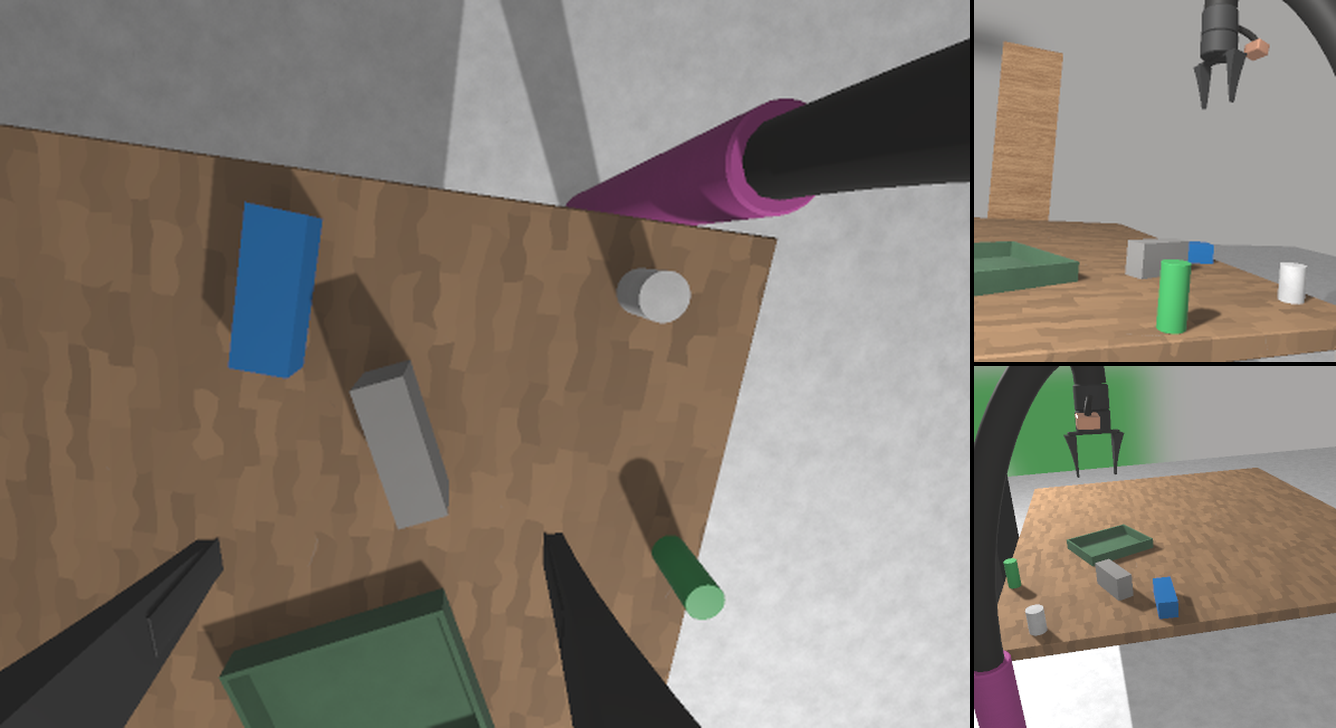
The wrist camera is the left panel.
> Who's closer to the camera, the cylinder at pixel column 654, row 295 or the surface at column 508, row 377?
the cylinder at pixel column 654, row 295
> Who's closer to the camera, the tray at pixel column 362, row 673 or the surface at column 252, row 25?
the tray at pixel column 362, row 673
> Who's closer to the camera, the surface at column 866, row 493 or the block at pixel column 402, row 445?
the block at pixel column 402, row 445
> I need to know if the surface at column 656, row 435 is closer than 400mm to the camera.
no
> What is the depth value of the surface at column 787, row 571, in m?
approx. 1.243m
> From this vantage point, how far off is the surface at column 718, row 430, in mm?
approx. 475mm
